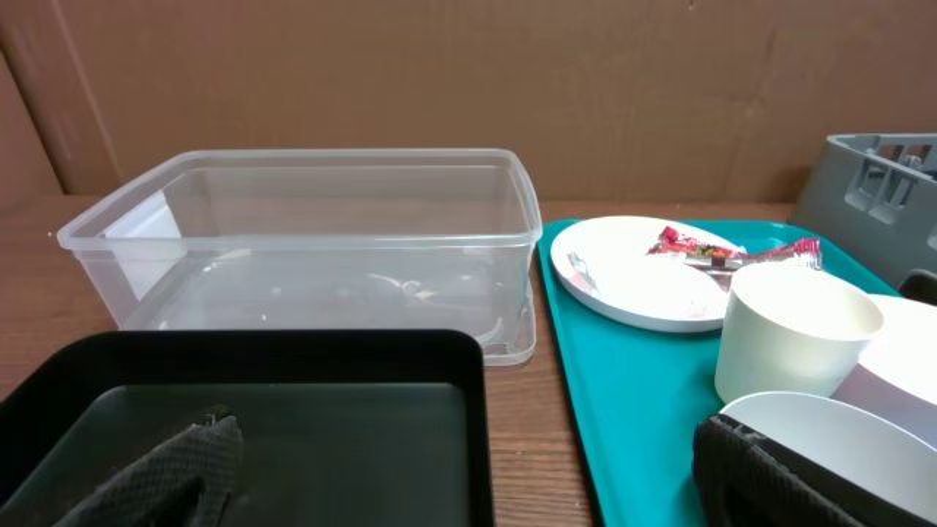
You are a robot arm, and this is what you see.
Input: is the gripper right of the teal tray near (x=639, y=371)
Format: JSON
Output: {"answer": false}
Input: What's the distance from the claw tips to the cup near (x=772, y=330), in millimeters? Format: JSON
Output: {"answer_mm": 232}
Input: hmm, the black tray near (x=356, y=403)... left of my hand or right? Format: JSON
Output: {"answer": "left"}
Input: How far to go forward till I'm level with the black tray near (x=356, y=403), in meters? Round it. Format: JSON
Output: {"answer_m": 0.17}
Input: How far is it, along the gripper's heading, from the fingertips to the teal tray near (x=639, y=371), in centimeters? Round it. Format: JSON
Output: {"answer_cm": 20}
